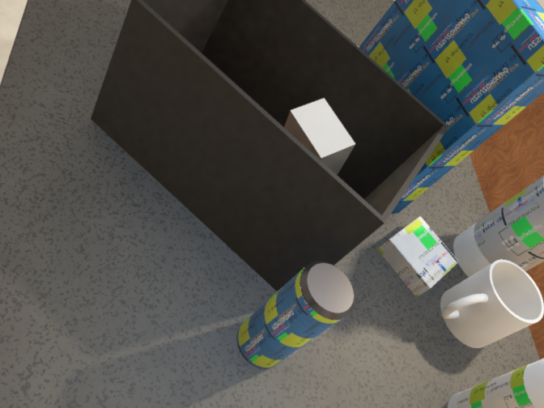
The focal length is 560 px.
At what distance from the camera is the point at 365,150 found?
687 mm

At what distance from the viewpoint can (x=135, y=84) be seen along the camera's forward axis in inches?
21.58

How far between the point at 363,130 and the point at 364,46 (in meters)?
0.14

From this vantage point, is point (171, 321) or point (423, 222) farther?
point (423, 222)

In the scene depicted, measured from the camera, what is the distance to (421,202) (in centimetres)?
81.3

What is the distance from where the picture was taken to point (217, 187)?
0.57m

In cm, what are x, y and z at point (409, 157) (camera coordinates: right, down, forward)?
(16.1, -5.5, 66.2)

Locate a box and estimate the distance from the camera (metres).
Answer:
[418, 257], 0.702 metres

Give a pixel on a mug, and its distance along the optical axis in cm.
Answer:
(487, 306), 65.2 cm

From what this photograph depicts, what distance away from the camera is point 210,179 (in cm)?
56.5

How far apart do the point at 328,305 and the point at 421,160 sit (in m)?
0.20

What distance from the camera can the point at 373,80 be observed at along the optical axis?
634 mm

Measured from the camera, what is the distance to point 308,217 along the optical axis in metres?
0.52

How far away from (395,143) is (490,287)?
0.647 feet

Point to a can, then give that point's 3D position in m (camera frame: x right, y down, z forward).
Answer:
(296, 315), at (0.020, 0.093, 0.463)

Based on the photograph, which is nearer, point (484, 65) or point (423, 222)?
point (484, 65)

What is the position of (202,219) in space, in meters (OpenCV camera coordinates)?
(-0.076, 0.017, 0.605)

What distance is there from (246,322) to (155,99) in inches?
9.30

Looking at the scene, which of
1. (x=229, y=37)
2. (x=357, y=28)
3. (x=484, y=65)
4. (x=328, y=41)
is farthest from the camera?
(x=357, y=28)

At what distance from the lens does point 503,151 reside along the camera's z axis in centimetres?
125.2
